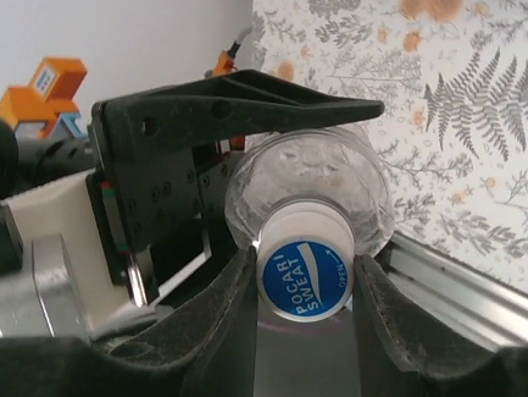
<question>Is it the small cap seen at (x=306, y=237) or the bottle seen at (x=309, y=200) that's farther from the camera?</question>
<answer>The bottle.</answer>
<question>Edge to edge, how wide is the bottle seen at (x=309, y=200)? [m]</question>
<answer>Around 0.063 m.</answer>
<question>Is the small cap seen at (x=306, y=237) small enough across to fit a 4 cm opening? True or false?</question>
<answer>True.</answer>
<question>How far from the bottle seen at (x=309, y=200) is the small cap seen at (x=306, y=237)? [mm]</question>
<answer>Around 23 mm.</answer>
